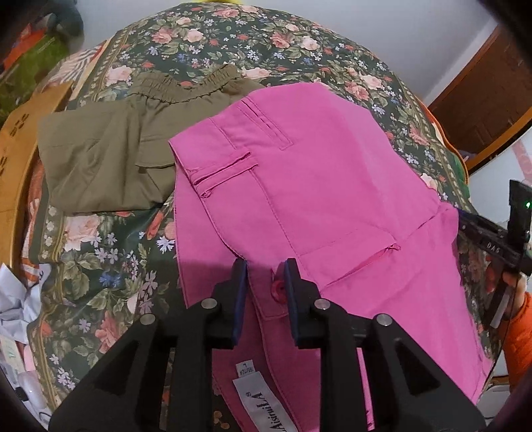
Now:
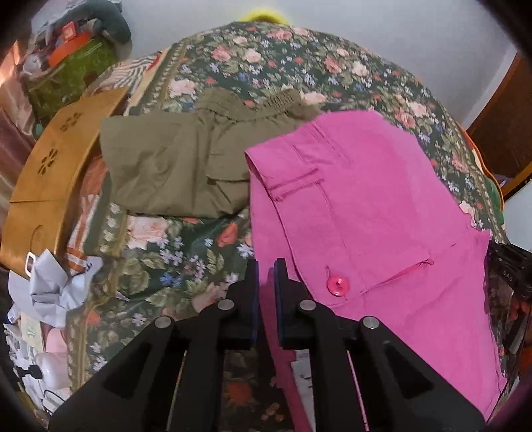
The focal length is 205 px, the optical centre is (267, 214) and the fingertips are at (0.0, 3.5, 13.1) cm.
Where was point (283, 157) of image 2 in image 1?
[210, 144]
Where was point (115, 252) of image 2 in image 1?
[54, 256]
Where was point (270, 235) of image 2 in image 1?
[196, 232]
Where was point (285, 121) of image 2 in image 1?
[220, 99]
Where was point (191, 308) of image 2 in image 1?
[126, 310]
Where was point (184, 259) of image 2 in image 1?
[120, 256]
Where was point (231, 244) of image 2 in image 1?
[155, 236]
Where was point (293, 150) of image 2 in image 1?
[222, 134]
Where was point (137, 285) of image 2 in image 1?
[79, 289]
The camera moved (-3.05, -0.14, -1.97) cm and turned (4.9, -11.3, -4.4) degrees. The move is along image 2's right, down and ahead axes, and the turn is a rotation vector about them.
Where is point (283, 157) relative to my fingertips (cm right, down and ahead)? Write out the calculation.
In image 1: (210, 144)
Lens distortion: too large to triangulate
Estimated depth ≈ 19.1 cm
Right of the camera = (x - centre x) * depth / focal length = (283 - 267) * 19.1 / 205 = 1.5 cm
Down from the camera = (y - centre y) * depth / focal length = (157 - 214) * 19.1 / 205 = -5.3 cm
From the fingertips = (right, down, depth) - fingertips = (1.5, -5.3, 19.1) - (0.0, 3.5, 13.1) = (1.5, -8.8, 6.0) cm
Is that point where the fingertips would close? no
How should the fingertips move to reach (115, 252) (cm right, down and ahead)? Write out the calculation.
In image 1: (54, 256)
Lens distortion: too large to triangulate
Estimated depth ≈ 17.9 cm
Right of the camera ≈ -17.0 cm
Down from the camera ≈ 4.2 cm
From the fingertips = (right, down, depth) - fingertips = (-17.0, 4.2, 17.9) - (0.0, 3.5, 13.1) = (-17.0, 0.7, 4.8) cm
Is that point where the fingertips would close? no
